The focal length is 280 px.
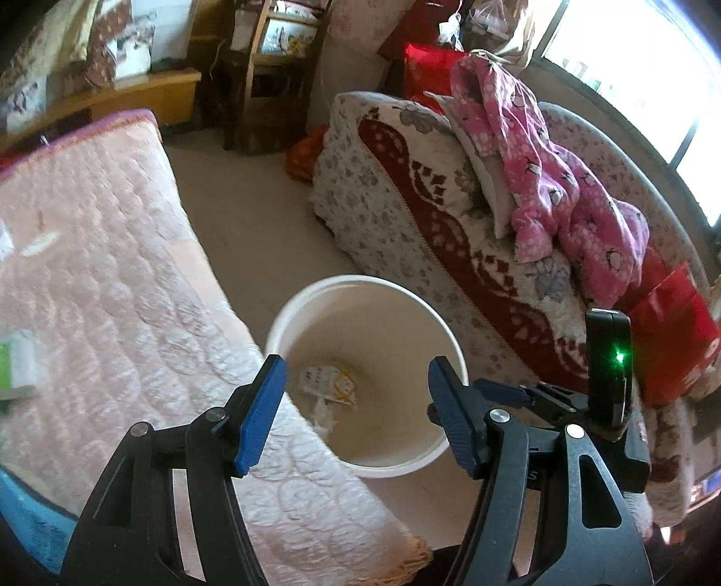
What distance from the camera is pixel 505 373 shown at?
1.832 feet

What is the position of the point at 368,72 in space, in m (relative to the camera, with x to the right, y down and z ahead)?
(0.062, -1.186, 1.134)

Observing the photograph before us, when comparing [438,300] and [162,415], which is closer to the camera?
[162,415]

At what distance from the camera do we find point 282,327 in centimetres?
30.8

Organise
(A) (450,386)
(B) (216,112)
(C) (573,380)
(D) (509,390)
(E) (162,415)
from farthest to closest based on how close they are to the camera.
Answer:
1. (B) (216,112)
2. (C) (573,380)
3. (D) (509,390)
4. (E) (162,415)
5. (A) (450,386)

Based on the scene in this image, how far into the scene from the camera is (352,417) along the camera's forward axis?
487 millimetres

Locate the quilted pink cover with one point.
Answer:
[113,271]

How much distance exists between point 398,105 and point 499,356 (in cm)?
65.6

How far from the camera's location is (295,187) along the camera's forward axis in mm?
1109

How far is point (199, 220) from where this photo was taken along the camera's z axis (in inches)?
33.42

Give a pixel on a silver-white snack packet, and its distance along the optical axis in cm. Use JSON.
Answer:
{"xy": [327, 383], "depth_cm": 51.0}

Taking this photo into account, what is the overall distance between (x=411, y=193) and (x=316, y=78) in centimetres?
103.4

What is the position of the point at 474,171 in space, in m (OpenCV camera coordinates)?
(0.277, -0.291, 0.568)

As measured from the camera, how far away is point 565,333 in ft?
1.486

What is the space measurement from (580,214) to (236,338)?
79.5cm

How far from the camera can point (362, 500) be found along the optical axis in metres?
0.155

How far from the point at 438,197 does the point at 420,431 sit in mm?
466

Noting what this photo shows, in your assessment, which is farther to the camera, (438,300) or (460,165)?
(438,300)

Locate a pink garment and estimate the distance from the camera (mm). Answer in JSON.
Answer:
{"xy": [541, 167], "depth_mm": 448}

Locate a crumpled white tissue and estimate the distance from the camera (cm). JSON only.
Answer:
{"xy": [325, 415], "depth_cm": 47.5}

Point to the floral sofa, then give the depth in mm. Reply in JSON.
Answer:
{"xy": [428, 217], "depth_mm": 580}

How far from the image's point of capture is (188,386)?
16.0 cm

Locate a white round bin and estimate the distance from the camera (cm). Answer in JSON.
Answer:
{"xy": [361, 282], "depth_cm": 38.9}
